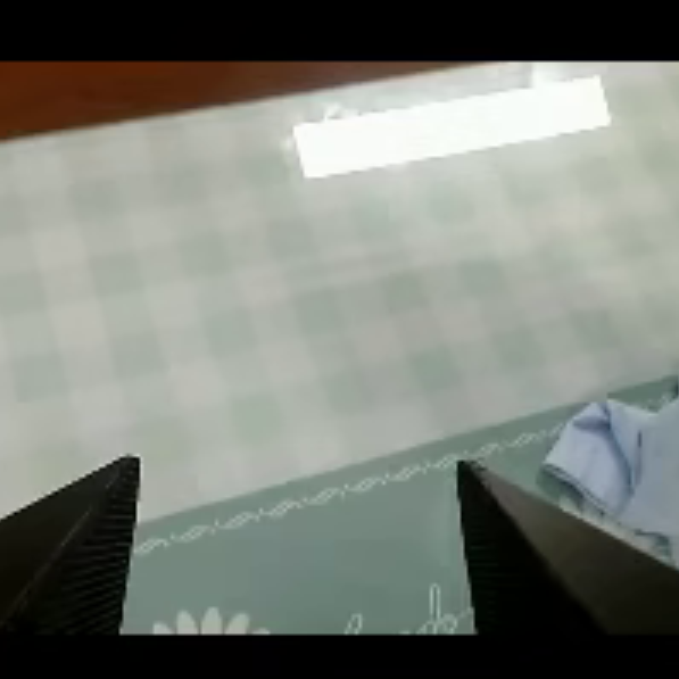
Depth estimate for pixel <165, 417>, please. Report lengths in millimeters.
From where the picture was taken, pixel <165, 417> is about 633 millimeters away.
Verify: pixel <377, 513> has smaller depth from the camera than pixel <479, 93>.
Yes.
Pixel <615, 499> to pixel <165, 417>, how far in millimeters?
Straight-line distance, pixel <615, 499> to pixel <165, 417>: 365 millimeters.
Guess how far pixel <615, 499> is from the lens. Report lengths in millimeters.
Looking through the camera, pixel <615, 499> is about 664 millimeters away.
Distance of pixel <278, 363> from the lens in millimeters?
In this image, the depth of pixel <278, 363> is roughly 669 millimeters.
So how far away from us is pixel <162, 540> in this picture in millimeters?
The camera sees pixel <162, 540> at a depth of 592 millimeters.
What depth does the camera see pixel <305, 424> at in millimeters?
The distance between the lens and pixel <305, 424> is 649 millimeters.
